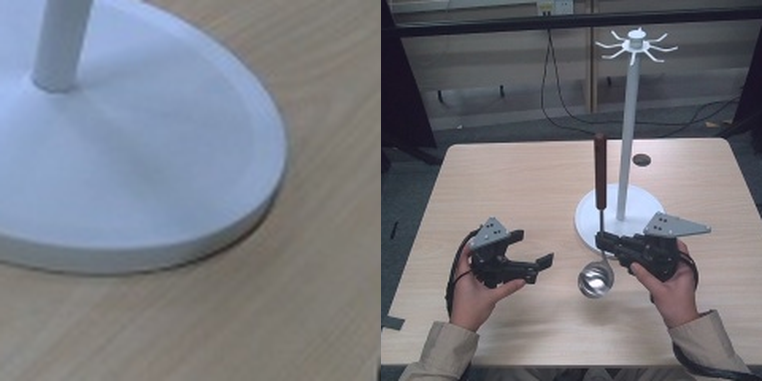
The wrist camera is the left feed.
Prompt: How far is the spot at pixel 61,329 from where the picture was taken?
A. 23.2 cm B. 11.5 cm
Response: A.

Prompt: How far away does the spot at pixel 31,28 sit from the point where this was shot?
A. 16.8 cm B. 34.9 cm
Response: B.

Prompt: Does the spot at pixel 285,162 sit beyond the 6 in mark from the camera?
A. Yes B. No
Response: A.

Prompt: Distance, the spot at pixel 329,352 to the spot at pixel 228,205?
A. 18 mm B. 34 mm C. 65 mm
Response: C.

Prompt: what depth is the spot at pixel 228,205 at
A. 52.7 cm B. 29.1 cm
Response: B.

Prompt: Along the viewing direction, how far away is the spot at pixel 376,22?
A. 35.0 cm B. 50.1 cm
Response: B.

